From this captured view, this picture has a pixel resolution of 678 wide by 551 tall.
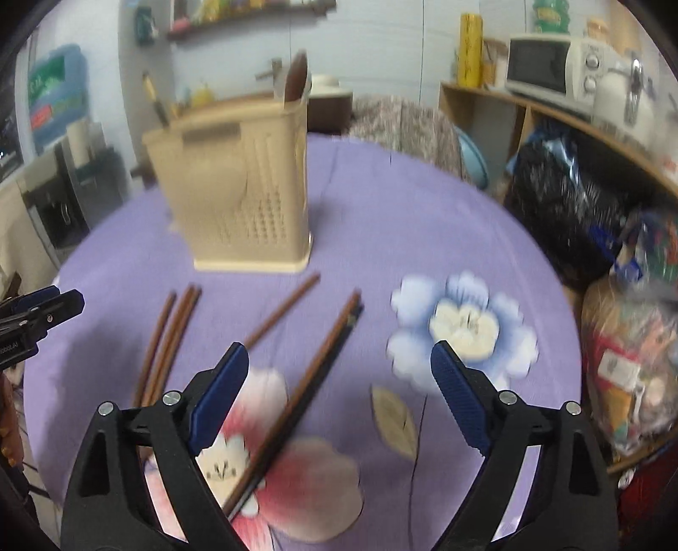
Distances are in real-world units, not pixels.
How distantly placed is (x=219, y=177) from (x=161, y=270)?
15.6 centimetres

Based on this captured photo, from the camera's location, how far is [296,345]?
195 millimetres

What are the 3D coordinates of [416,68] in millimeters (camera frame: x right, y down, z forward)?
(349, -929, 876)

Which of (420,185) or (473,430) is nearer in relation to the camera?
(473,430)

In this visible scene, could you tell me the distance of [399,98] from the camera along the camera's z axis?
0.64 meters

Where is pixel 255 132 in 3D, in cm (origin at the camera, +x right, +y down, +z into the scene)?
(-5.9, -9.8, 15.7)

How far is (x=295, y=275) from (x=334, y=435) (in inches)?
5.98

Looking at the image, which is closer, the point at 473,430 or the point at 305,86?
the point at 473,430

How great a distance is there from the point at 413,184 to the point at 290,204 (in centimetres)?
25.7

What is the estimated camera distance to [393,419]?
0.493ft

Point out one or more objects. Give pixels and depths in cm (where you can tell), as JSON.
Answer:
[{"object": "black bag", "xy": [564, 204]}, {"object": "beige plastic utensil holder", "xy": [242, 191], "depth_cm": 19.2}, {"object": "brown-handled spoon", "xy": [297, 76], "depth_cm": 16.2}]

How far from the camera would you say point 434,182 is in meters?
0.40

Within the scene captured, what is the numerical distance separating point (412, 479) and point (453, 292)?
0.547ft

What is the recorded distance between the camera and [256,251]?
0.24 metres

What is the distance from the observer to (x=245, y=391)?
0.17 m

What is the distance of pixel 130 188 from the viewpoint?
781 millimetres

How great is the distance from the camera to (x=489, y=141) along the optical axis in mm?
927

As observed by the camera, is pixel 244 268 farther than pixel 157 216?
No
